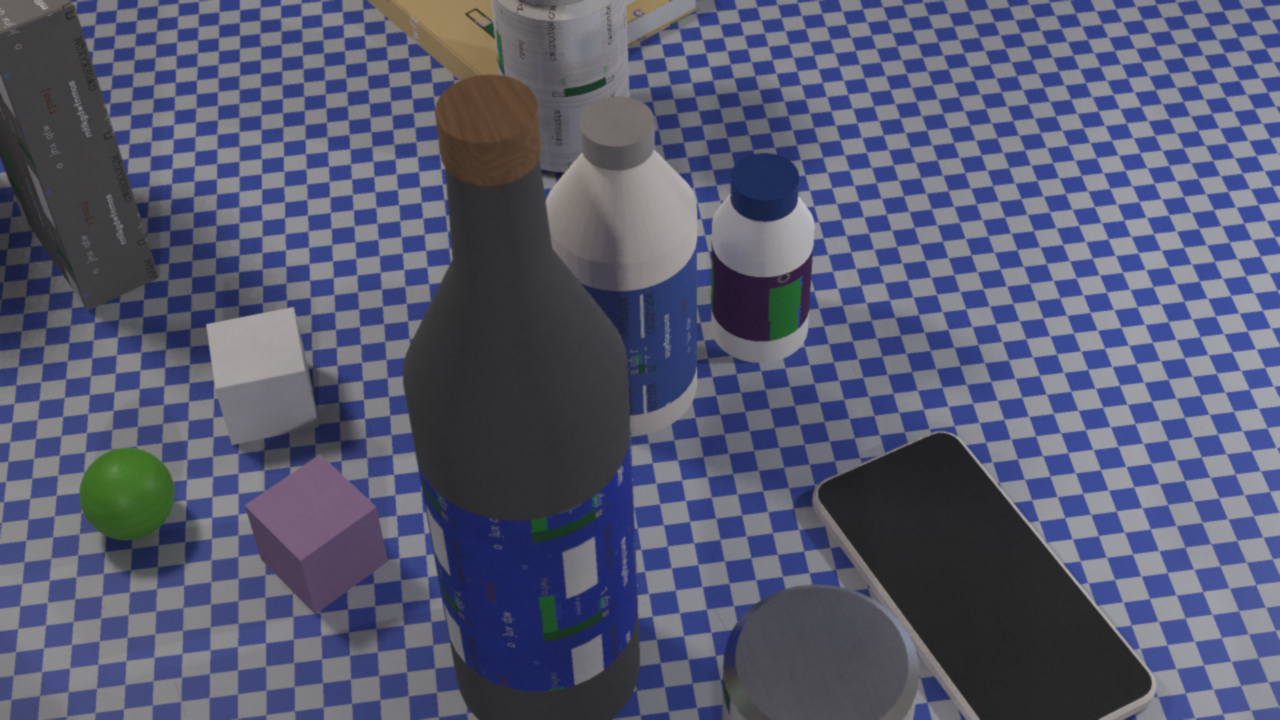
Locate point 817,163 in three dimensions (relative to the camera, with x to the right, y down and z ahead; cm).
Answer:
(9.1, -10.1, 97.1)

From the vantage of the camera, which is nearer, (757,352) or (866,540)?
(866,540)

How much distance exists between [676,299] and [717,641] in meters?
0.14

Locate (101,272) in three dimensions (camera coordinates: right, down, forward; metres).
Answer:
(-0.258, -0.042, 0.903)

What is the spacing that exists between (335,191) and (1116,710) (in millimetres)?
466

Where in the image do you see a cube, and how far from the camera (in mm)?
[317,533], 775 mm

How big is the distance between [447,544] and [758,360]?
0.25 m

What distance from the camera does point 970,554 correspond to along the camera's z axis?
798mm

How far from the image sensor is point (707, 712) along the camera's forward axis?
2.494ft

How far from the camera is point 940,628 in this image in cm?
77.4

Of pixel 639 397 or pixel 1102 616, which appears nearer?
pixel 1102 616

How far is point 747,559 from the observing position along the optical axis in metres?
0.81

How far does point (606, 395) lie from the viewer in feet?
2.04

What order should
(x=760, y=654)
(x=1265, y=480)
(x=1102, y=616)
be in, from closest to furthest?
(x=760, y=654) → (x=1102, y=616) → (x=1265, y=480)

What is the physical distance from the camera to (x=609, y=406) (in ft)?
2.04

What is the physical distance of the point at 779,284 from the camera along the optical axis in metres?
0.84

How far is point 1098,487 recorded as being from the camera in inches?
32.68

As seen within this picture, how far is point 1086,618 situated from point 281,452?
14.18 inches
